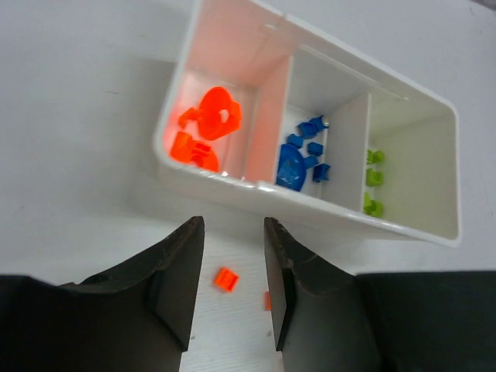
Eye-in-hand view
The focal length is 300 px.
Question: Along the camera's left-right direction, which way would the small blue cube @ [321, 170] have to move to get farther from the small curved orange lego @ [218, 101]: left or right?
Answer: right

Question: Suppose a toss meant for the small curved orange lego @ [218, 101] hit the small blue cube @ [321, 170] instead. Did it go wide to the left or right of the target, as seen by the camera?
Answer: right

